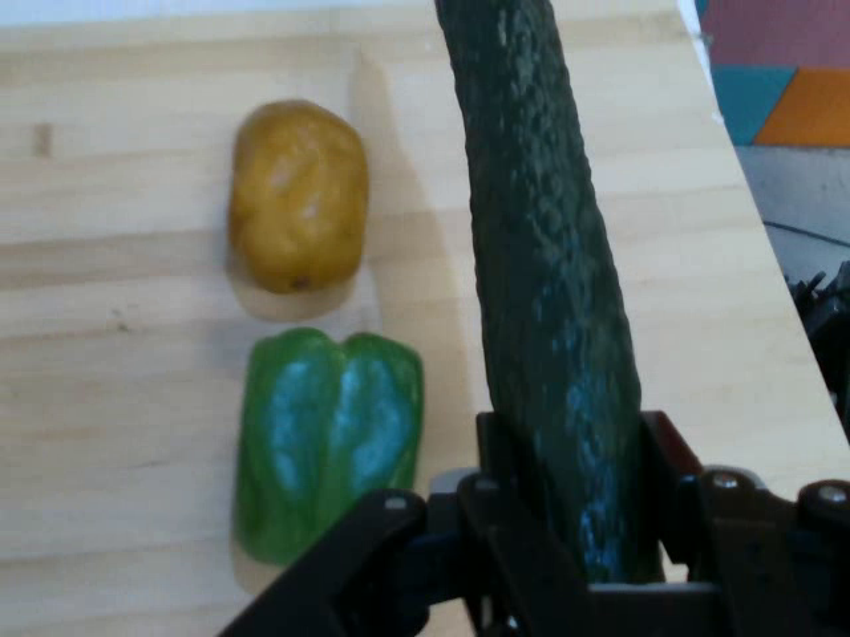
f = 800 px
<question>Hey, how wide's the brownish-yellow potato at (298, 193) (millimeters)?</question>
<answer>57 millimeters.</answer>
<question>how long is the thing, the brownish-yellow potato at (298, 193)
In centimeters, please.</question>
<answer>8.5 centimeters.</answer>
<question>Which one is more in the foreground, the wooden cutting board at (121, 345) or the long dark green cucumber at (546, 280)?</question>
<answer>The long dark green cucumber.</answer>
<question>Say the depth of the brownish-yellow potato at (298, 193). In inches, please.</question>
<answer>12.8 inches.</answer>
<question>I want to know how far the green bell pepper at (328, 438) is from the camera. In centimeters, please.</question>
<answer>25.9 centimeters.</answer>
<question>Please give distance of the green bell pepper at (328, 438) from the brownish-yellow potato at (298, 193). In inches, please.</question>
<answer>4.4 inches.</answer>
